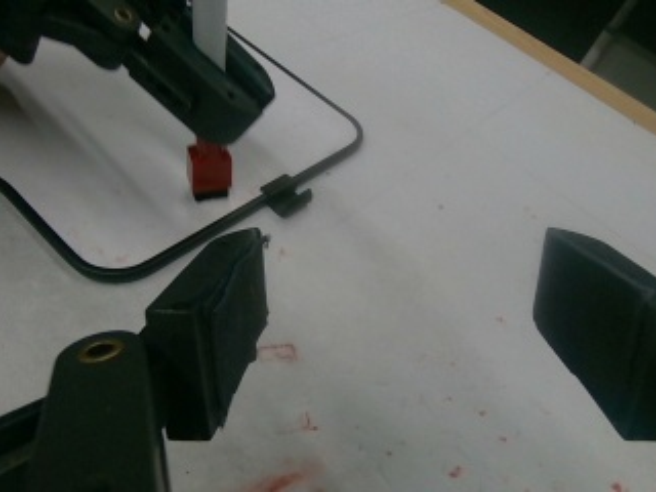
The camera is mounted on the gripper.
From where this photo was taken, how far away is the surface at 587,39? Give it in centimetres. 137.5 centimetres
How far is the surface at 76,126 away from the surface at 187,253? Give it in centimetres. 8.7 centimetres
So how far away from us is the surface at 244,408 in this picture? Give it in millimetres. 153 millimetres
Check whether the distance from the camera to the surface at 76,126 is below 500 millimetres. Yes
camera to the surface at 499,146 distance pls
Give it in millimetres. 281 millimetres
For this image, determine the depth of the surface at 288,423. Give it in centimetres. 15.2 centimetres
